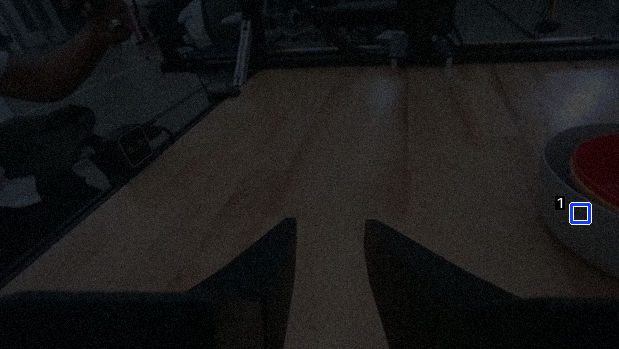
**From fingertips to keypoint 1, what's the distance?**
20.1 cm

